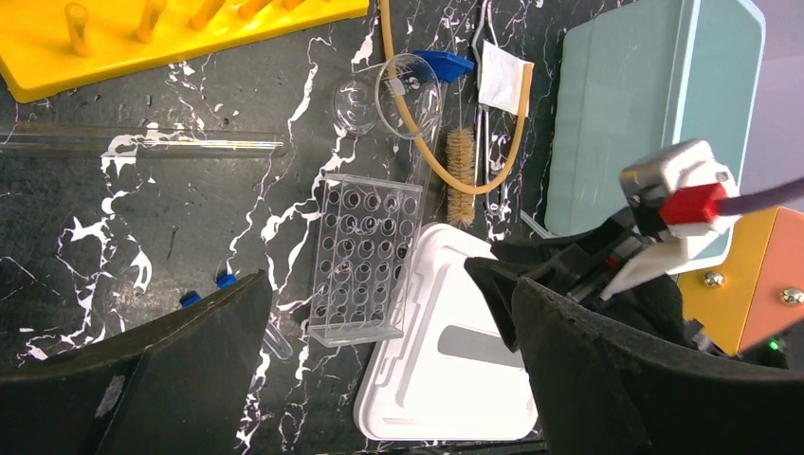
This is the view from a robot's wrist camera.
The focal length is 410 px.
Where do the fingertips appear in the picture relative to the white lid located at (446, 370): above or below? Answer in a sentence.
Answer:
In the picture, the fingertips are above the white lid located at (446, 370).
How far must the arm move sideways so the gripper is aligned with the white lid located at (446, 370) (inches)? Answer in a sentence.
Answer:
Lining my fingers up with the white lid located at (446, 370) takes a sideways move of 2.2 in right.
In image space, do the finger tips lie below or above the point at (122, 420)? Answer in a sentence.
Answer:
In the frame, the finger tips are above the point at (122, 420).
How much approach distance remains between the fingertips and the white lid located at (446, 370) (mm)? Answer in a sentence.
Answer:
Along the gripper's pointing direction, the white lid located at (446, 370) lies ahead of the fingertips by 78 mm.
